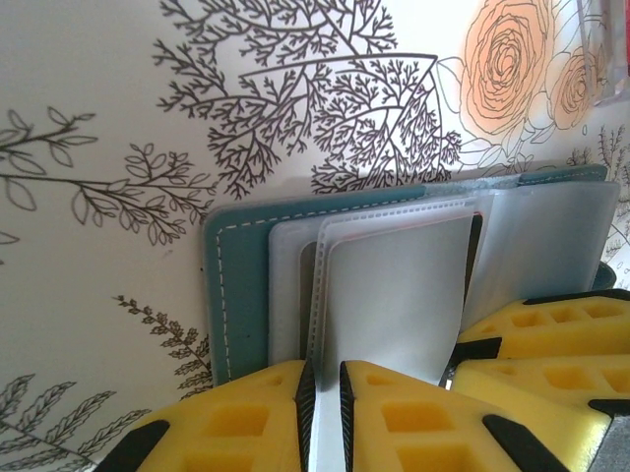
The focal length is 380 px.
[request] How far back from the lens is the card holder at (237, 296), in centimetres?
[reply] About 8.3 centimetres.
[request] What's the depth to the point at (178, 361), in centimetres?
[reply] 8.3 centimetres.
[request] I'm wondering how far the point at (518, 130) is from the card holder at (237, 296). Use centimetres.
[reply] About 9.9 centimetres.
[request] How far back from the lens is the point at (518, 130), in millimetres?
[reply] Roughly 119 millimetres from the viewpoint.
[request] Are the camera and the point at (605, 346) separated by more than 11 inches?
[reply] nope
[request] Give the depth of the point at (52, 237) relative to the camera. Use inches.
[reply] 2.4 inches.
